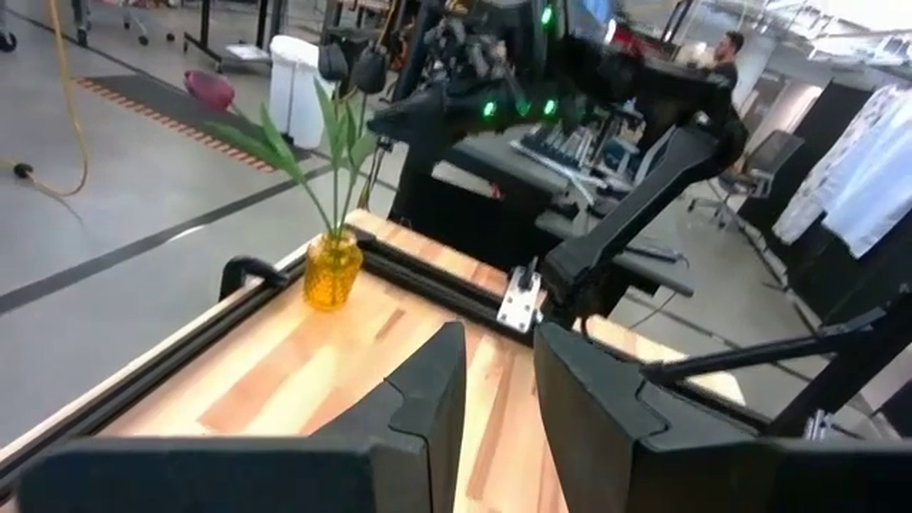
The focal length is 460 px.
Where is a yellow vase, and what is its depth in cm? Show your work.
Position in the image: (334, 251)
Edges: (327, 311), (337, 236)
Apparent span = sqrt((337 - 327)^2 + (311 - 236)^2) = 76 px
Actual span ≈ 10.3 cm
Distance from the camera = focal length * actual span / apparent span = 460 * 10.3 / 76 = 62.3 cm
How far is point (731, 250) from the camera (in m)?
4.40
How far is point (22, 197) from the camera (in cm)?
182.2
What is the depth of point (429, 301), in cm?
71.4
